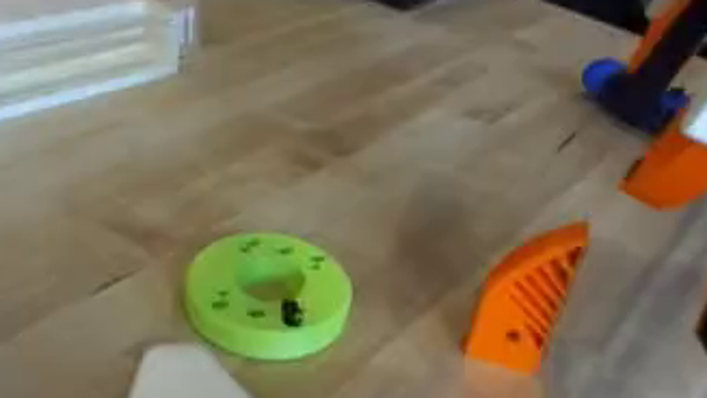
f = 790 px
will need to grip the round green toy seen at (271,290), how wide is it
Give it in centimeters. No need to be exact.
Roughly 9 cm.
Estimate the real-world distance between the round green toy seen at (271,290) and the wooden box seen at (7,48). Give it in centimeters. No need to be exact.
Estimated: 27 cm.
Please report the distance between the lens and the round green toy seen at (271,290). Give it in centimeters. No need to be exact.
The depth is 43 cm.
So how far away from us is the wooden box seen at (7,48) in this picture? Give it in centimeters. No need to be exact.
Roughly 54 cm.
